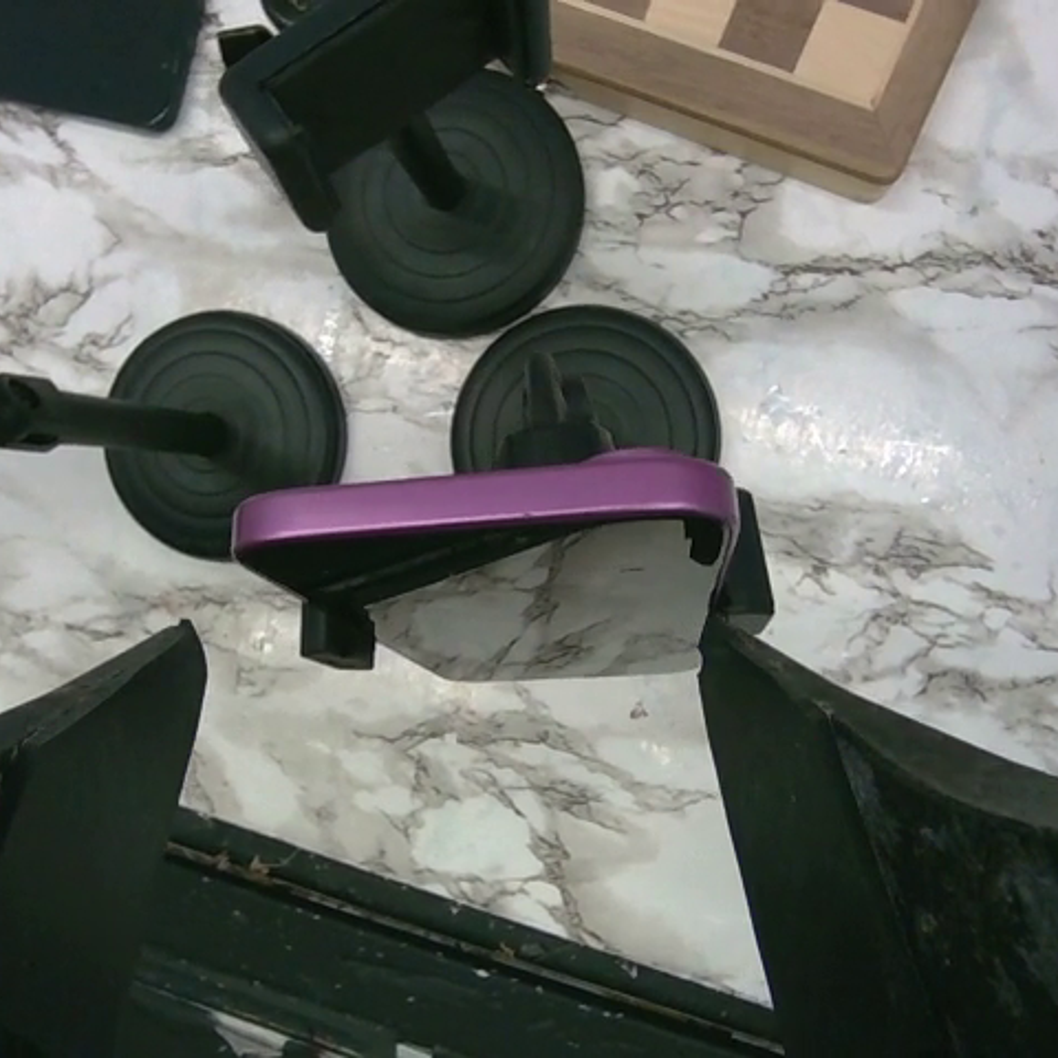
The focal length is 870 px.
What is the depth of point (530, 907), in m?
0.384
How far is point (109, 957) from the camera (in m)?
0.112
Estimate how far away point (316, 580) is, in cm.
13.5
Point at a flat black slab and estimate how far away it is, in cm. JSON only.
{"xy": [49, 47], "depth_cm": 39.5}
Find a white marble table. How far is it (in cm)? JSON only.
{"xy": [1006, 441], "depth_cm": 34.3}
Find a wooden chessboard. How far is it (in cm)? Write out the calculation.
Pixel: (787, 69)
Opposite edges: (591, 100), (931, 100)
Size in the image = 931 - 591 = 340 px
Physical size: about 12.8 cm
Depth = focal length * physical size / size in the image = 870 * 12.8 / 340 = 32.8 cm
